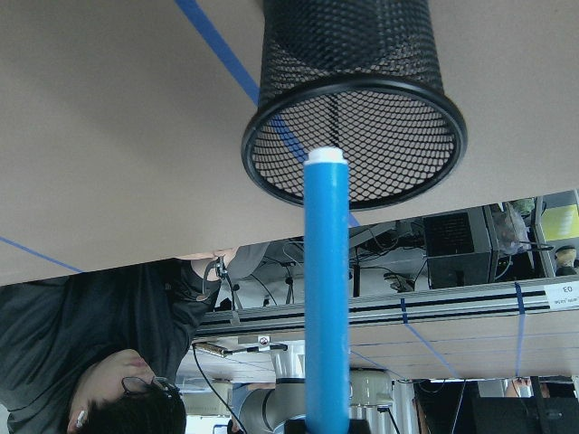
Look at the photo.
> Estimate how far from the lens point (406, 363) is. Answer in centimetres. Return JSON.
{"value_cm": 163.6}
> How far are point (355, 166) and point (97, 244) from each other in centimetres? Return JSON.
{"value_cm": 41.9}
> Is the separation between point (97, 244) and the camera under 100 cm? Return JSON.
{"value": true}
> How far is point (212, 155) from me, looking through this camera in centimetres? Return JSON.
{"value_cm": 34.6}
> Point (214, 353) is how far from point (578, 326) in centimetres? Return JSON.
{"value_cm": 96.7}
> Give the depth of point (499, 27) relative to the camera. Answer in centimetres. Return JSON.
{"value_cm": 23.1}
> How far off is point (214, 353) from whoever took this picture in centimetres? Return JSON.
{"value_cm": 124.6}
